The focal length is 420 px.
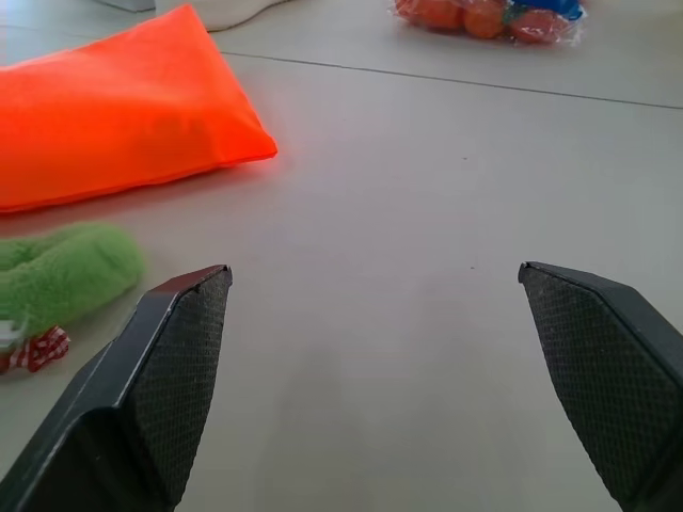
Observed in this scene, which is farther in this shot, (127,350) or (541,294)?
(541,294)

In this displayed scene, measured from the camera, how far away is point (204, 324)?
0.270ft

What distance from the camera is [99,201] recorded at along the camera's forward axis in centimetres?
18.9

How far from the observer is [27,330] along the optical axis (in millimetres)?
122

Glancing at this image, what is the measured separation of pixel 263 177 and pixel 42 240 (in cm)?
9.0

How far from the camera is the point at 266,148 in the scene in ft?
0.66

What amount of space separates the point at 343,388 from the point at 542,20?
0.33m

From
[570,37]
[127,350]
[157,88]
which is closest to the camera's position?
[127,350]

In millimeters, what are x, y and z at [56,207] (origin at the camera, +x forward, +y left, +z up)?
(186, 125, 22)

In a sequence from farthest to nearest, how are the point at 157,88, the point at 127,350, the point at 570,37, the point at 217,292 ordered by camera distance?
the point at 570,37, the point at 157,88, the point at 217,292, the point at 127,350

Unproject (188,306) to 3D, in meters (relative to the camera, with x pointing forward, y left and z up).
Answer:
(0.075, 0.026, -0.009)

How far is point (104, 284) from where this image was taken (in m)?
0.14

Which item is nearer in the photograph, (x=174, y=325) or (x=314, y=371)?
(x=174, y=325)

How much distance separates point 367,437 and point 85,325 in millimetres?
99

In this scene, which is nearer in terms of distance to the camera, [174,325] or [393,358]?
[174,325]

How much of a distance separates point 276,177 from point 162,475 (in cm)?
14.7

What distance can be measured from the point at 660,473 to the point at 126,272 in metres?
0.14

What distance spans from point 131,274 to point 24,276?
0.100ft

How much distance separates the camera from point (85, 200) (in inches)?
7.45

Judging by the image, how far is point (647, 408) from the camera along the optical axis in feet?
0.20

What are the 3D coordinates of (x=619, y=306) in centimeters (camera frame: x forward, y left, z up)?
(6.8, -4.7, -0.8)

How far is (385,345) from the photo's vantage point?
123mm

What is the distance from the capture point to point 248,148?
19.8 centimetres
